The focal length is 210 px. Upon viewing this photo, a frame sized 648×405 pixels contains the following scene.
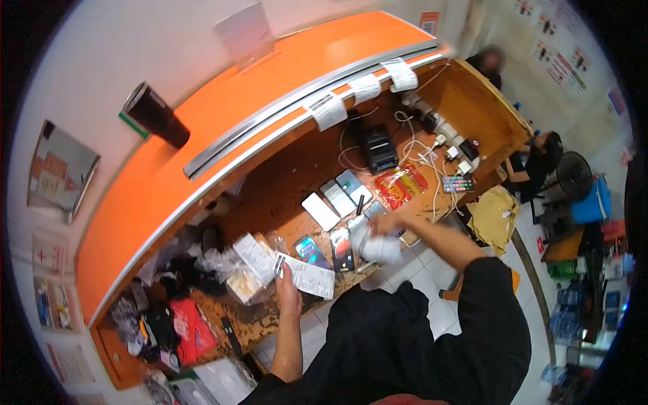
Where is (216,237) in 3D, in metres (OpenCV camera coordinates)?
(-0.469, 0.132, 0.812)

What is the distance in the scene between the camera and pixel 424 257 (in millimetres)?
1422

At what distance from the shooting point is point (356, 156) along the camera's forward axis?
0.845 m

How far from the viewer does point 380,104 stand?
864 mm

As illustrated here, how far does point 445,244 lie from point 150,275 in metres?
1.000

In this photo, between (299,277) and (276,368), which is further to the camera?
(299,277)

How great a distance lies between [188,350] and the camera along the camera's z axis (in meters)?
0.656

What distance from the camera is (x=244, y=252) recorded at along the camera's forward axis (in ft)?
2.202

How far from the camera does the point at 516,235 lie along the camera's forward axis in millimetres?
1305

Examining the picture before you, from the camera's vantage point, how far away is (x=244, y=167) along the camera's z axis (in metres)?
0.446

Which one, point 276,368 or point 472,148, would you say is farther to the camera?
point 472,148

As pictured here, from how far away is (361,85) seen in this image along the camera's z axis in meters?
0.446

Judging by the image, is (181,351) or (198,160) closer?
(198,160)

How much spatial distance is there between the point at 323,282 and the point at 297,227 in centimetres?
30.5

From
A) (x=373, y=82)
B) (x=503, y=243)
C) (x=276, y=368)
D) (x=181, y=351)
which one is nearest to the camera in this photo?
(x=276, y=368)

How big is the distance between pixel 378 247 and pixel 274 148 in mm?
418

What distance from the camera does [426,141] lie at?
82.5 centimetres

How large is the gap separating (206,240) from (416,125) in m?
1.079

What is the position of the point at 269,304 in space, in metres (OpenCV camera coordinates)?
(-0.221, 0.391, 0.749)

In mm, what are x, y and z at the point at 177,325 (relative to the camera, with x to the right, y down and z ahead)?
(-723, 582, 699)

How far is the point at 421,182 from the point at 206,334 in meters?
1.147

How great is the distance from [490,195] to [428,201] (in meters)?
0.664

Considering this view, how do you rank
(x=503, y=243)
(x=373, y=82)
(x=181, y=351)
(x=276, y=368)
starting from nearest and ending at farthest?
(x=276, y=368), (x=373, y=82), (x=181, y=351), (x=503, y=243)
